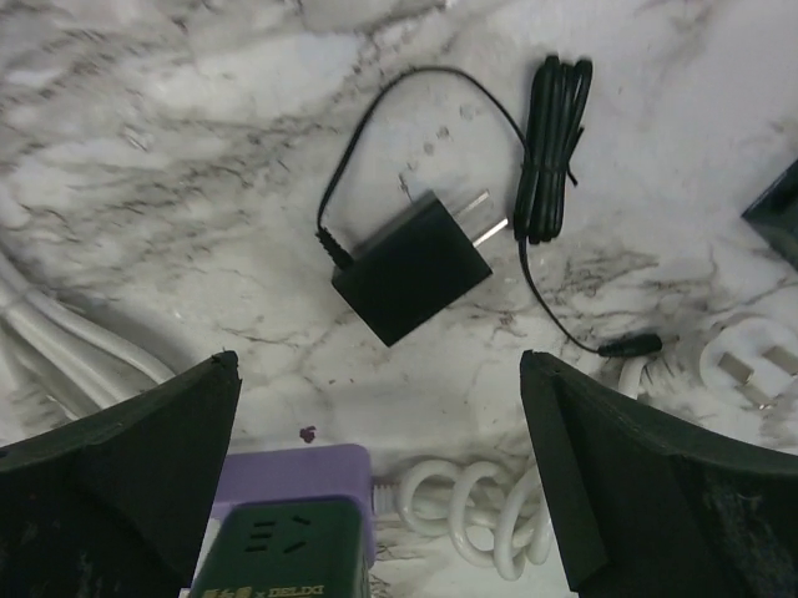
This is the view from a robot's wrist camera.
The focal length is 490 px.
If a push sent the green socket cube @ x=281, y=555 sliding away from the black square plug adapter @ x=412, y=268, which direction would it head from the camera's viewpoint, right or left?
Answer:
left
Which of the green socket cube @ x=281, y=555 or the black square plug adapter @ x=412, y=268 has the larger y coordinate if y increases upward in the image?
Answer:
the black square plug adapter
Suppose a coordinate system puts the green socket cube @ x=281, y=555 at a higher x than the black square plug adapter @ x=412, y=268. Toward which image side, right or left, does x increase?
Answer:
left
